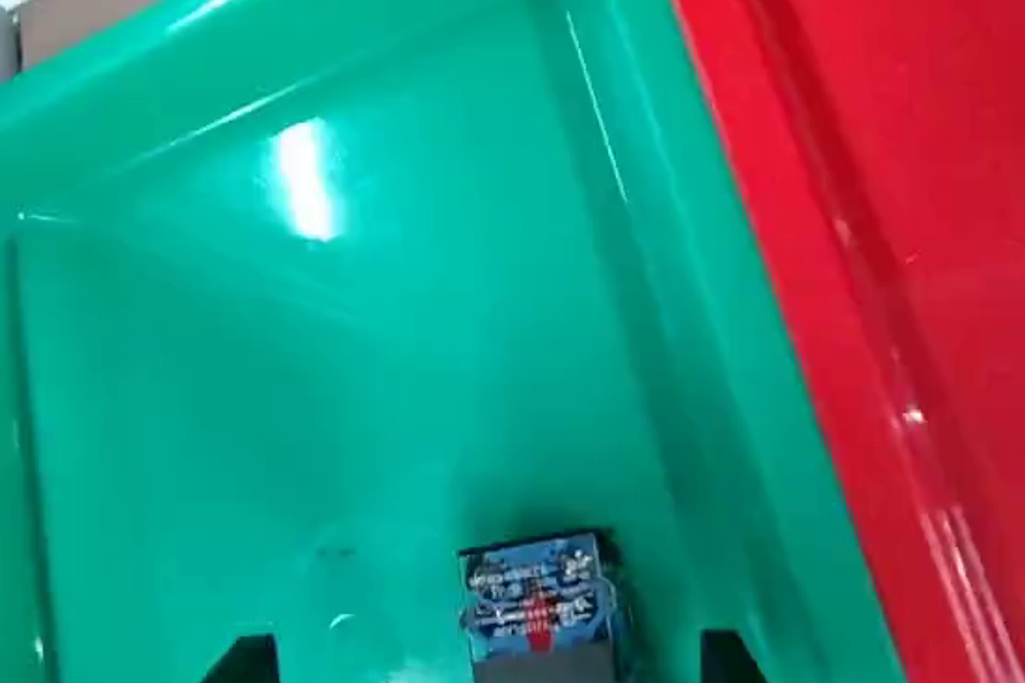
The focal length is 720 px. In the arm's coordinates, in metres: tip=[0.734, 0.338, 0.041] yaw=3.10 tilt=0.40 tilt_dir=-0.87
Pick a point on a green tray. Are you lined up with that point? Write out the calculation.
Green tray: pixel (160, 401)
Going straight down, the gripper lands at: (504, 635)
Offset right in the image ≈ -0.126 m
Offset up in the image ≈ 0.063 m
Image right, in the arm's axes = (cos(yaw), sin(yaw)) = (cos(3.10), sin(3.10)) = (-0.999, 0.042)
Image up, in the arm's axes = (-sin(yaw), cos(yaw)) = (-0.042, -0.999)
Move = offset right · image right + offset up · image up = -0.126 · (-0.999, 0.042) + 0.063 · (-0.042, -0.999) = (0.123, -0.068) m
New position = tip + move = (0.734, 0.338) + (0.123, -0.068) = (0.857, 0.270) m
Distance to move = √(0.123² + (-0.068)²) = 0.141 m
Lined up (within 0.02 m)? 0.141 ≥ 0.02, so no
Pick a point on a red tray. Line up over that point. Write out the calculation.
Red tray: pixel (942, 218)
Going straight down, the gripper lands at: (504, 635)
Offset right in the image ≈ 0.102 m
Offset up in the image ≈ 0.096 m
Image right, in the arm's axes = (cos(yaw), sin(yaw)) = (cos(3.10), sin(3.10)) = (-0.999, 0.042)
Image up, in the arm's axes = (-sin(yaw), cos(yaw)) = (-0.042, -0.999)
Move = offset right · image right + offset up · image up = 0.102 · (-0.999, 0.042) + 0.096 · (-0.042, -0.999) = (-0.106, -0.092) m
New position = tip + move = (0.734, 0.338) + (-0.106, -0.092) = (0.628, 0.246) m
Distance to move = √((-0.106)² + (-0.092)²) = 0.140 m
Lined up to begin with (within 0.02 m)? 0.140 ≥ 0.02, so no
